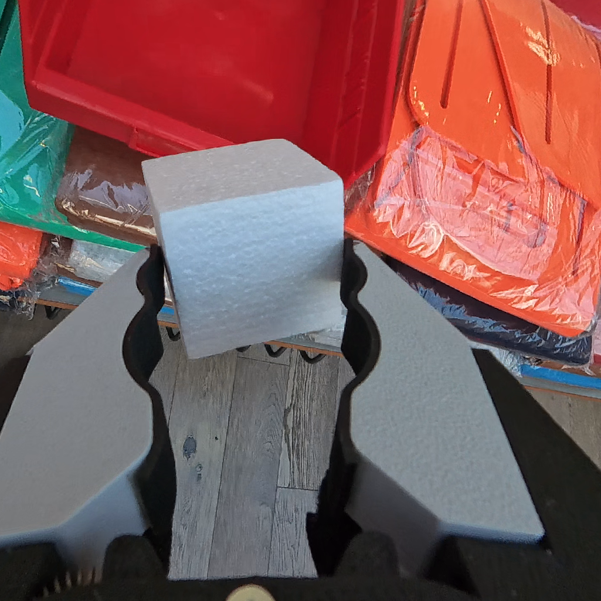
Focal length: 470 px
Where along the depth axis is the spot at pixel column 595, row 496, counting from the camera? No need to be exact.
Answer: 7 cm.
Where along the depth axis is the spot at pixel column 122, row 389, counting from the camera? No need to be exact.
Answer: 8 cm.
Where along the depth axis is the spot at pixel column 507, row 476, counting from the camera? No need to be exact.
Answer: 7 cm.
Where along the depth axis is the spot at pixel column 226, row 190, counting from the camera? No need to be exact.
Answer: 12 cm.
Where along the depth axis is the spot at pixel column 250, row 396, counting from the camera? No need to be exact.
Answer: 135 cm.
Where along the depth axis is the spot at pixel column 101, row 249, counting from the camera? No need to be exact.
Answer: 40 cm.
